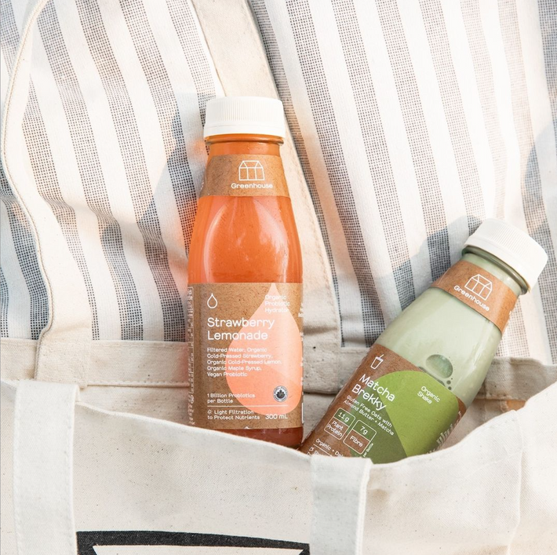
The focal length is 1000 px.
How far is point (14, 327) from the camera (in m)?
0.53
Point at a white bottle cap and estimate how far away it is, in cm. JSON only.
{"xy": [511, 248], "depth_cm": 50.3}
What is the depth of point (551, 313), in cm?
55.3
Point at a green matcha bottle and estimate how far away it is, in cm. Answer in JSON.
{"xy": [433, 354], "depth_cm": 49.7}
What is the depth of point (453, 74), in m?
0.53
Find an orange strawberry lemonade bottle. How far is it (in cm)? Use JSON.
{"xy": [245, 280], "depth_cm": 49.2}
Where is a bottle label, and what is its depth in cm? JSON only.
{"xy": [386, 412], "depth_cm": 49.4}
